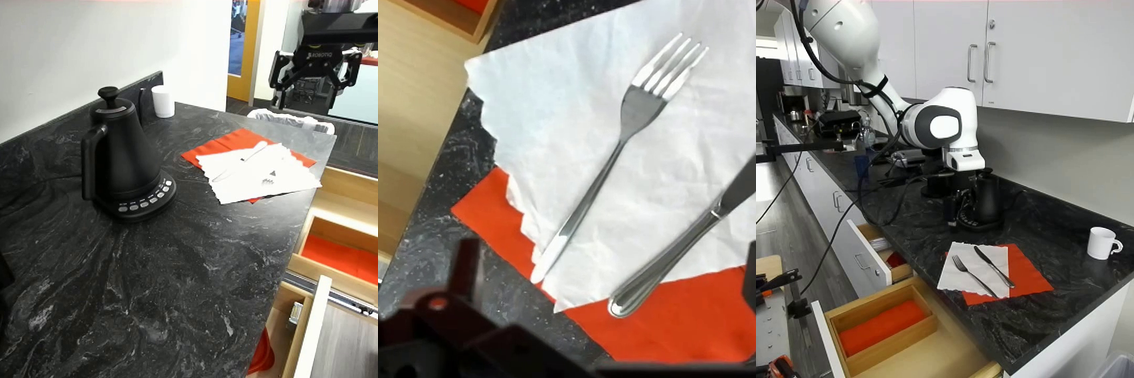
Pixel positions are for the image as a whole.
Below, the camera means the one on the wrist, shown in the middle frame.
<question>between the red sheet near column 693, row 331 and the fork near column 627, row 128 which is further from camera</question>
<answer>the red sheet</answer>
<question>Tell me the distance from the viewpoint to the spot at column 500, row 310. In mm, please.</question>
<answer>approx. 374 mm</answer>
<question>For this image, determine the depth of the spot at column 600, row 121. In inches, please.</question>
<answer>approx. 12.4 in</answer>
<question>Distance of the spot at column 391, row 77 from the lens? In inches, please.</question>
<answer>approx. 17.6 in</answer>
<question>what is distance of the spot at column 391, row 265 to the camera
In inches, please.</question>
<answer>approx. 13.9 in</answer>
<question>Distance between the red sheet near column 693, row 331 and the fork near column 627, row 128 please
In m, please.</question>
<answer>approx. 0.177 m</answer>
